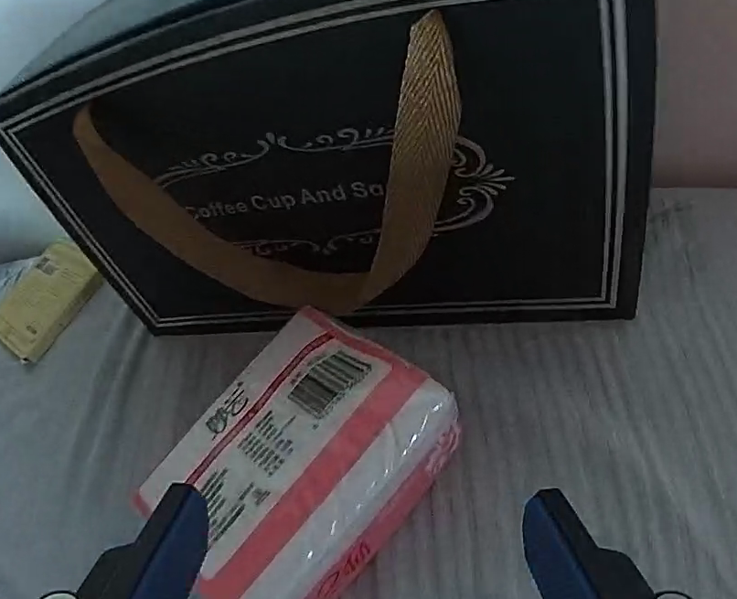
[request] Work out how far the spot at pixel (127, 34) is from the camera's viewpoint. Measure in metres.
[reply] about 0.182 metres
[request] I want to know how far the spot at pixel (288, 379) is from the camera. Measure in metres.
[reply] about 0.221 metres
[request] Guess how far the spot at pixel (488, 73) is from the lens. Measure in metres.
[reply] about 0.171 metres
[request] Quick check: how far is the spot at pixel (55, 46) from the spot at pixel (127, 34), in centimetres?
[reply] about 8.4 centimetres
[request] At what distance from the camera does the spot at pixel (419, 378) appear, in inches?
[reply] about 8.1 inches
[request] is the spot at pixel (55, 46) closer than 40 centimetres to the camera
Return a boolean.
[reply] true
